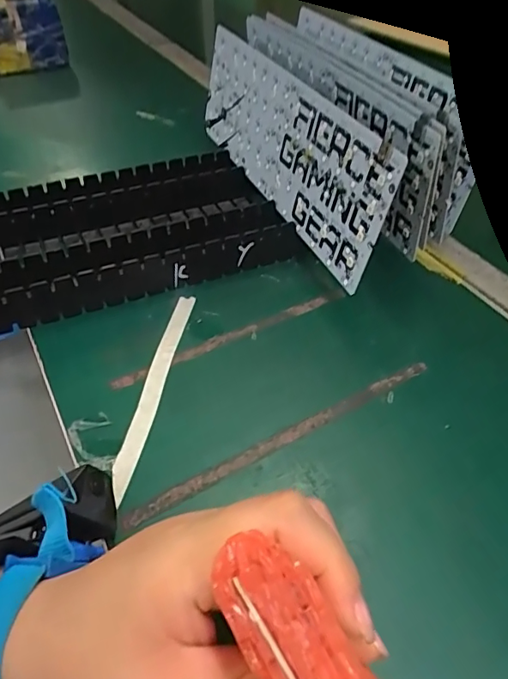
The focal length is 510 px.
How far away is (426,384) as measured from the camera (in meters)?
0.32

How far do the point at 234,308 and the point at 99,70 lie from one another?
0.39m

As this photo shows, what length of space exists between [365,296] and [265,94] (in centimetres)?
17.3

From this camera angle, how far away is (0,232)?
395 mm

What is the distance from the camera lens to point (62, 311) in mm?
352

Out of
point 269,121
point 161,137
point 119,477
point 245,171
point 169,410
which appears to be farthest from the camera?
point 161,137

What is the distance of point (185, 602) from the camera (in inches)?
6.07

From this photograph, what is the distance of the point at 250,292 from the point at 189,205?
0.12m

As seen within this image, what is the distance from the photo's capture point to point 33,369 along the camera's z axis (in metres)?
1.27

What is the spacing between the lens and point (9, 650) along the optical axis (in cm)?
16.6

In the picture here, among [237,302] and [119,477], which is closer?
[119,477]

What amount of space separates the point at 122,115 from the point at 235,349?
1.184 ft

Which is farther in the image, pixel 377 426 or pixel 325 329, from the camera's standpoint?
pixel 325 329

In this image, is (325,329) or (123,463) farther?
(325,329)

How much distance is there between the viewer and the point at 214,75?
45.2cm

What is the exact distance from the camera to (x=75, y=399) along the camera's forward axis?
12.02 inches

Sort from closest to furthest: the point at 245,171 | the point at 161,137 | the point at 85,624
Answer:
1. the point at 85,624
2. the point at 245,171
3. the point at 161,137

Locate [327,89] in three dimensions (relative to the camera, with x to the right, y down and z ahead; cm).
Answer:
(5.6, -18.9, 39.0)

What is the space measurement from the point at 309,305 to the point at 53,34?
0.49 meters

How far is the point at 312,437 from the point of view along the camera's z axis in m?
0.29

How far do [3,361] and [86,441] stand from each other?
3.601ft

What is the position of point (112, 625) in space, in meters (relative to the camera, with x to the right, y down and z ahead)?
(-0.043, 0.086, 0.155)

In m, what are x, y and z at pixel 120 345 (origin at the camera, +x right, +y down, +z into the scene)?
(-0.088, 0.004, 0.341)
